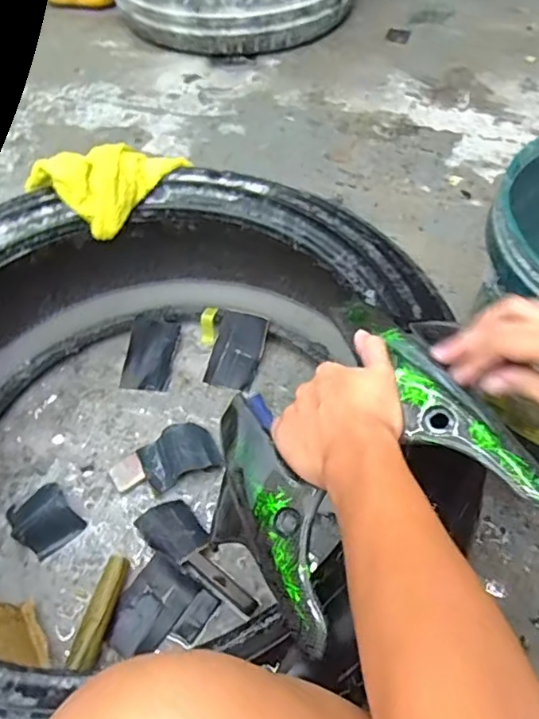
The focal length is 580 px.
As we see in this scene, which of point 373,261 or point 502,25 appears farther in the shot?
point 502,25

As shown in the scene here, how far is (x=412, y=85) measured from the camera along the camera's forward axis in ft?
4.353

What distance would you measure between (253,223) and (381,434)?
15.74 inches

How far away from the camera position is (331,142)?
3.941 ft

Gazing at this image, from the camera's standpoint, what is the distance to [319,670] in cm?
39.2

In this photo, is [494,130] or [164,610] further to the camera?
[494,130]

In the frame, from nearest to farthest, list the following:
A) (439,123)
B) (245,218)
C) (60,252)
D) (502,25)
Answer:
1. (245,218)
2. (60,252)
3. (439,123)
4. (502,25)

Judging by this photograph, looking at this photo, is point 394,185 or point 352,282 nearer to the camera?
point 352,282

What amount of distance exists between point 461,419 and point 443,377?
0.036m

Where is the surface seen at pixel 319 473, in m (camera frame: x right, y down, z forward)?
(0.034, 0.077, 0.388)

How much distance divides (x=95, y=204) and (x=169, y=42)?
3.176 ft

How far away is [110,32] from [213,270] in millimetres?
1052

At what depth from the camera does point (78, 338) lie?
858 millimetres

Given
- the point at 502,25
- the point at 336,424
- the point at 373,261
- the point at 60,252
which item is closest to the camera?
the point at 336,424

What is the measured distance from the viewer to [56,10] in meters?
1.650

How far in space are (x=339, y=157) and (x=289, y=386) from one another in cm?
58.0

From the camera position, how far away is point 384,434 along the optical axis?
37.7 cm

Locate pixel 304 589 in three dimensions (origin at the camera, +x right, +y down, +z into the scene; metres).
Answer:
(0.024, 0.157, 0.395)

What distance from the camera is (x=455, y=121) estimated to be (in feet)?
4.048

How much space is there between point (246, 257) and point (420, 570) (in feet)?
2.265

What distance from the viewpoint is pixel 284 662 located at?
389mm

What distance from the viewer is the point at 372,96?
1.306 meters

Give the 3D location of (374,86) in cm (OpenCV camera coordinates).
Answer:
(24.1, -63.1, 133.2)
